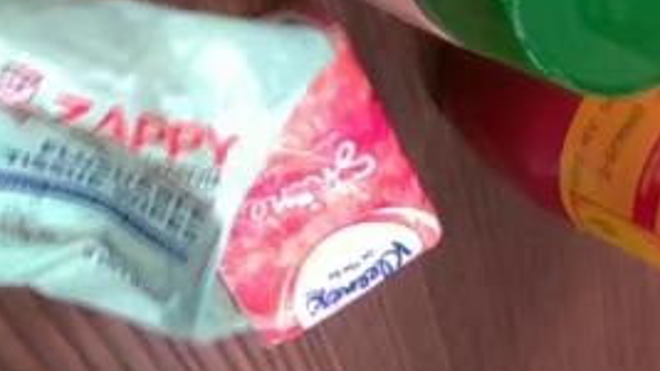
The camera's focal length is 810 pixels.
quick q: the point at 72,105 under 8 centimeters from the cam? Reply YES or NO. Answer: NO.
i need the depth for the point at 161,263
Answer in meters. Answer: 0.162 meters.
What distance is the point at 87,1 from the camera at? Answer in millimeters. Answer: 140 millimeters.
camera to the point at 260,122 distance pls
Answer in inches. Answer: 6.2 inches.
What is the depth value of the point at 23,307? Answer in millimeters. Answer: 198 millimeters.
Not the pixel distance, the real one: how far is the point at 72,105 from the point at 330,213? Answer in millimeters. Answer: 78 millimeters.
